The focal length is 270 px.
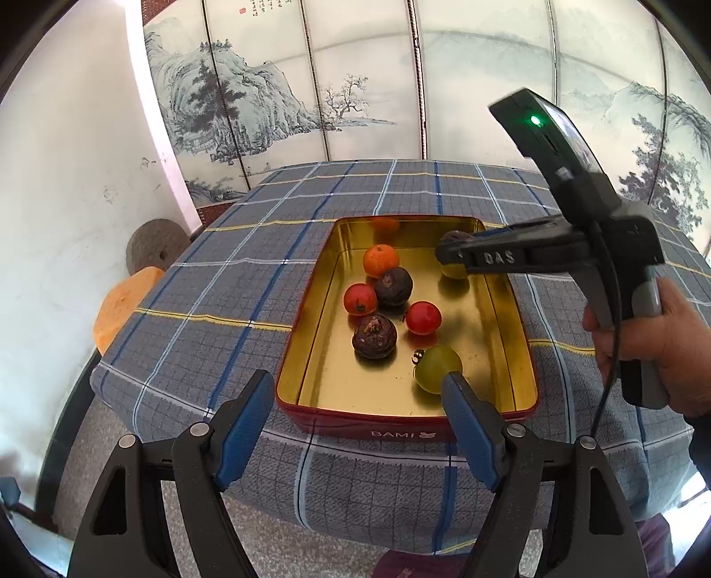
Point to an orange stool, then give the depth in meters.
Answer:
[125, 303], 0.635 meters

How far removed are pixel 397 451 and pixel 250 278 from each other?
0.276 metres

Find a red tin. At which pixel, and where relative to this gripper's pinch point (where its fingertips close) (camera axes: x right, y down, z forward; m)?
(307, 338), offset (-0.042, -0.002, 0.101)

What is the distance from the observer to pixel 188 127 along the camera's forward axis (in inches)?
42.64

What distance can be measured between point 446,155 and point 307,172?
0.541 metres

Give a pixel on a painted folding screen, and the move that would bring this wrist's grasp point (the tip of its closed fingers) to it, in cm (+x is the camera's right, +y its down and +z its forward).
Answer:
(356, 80), offset (-0.1, -88.0, 66.8)

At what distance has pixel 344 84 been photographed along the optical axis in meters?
0.834

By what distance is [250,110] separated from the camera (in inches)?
39.80

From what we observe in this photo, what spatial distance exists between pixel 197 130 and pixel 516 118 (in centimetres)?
162.1

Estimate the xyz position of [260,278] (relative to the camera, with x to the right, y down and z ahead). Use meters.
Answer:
(-0.124, -0.028, 0.337)

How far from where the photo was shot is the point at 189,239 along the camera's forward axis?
1578 millimetres

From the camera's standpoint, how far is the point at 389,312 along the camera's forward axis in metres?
0.269

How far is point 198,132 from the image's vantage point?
43.56 inches

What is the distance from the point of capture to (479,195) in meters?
0.442

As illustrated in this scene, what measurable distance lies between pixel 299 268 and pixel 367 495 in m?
0.269

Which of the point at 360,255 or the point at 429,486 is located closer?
the point at 429,486

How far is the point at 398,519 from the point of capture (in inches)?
5.32

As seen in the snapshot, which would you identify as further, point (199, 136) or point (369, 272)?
point (199, 136)

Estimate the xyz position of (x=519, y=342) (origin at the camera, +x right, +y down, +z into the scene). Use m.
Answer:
(0.124, 0.031, 0.179)

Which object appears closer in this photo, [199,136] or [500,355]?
[500,355]
